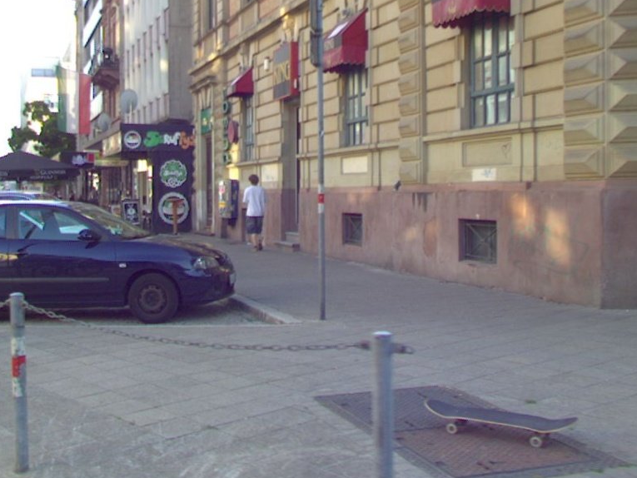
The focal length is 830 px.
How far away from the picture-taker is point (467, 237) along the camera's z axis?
1162 centimetres

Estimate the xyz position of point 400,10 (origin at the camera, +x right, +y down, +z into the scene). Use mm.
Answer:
(1291, -3579, 13486)

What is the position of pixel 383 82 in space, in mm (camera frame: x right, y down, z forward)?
(1067, -2568, 14100)

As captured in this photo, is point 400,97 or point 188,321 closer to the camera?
point 188,321

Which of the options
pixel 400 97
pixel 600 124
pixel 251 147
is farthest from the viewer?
pixel 251 147

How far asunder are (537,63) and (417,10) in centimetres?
294

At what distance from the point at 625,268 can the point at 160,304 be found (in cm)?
489

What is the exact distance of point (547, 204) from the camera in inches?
391

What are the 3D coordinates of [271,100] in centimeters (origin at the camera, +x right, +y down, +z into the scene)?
(-110, -316, 1938)

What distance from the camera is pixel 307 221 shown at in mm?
17254

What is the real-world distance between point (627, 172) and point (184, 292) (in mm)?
4823

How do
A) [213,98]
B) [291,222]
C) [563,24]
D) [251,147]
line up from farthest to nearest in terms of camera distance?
[213,98] > [251,147] > [291,222] > [563,24]

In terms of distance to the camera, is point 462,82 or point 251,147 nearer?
point 462,82

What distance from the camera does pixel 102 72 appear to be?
40.9 metres

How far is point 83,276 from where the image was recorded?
9.17 meters

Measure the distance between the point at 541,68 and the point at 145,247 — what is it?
5.08 meters

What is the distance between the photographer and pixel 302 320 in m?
8.46

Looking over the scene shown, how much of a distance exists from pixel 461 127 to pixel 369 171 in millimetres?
3228

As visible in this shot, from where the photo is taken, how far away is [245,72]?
21.1m

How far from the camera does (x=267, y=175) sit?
1994cm

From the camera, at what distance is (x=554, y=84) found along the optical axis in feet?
32.8

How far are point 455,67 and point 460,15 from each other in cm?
68

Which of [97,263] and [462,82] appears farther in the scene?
[462,82]
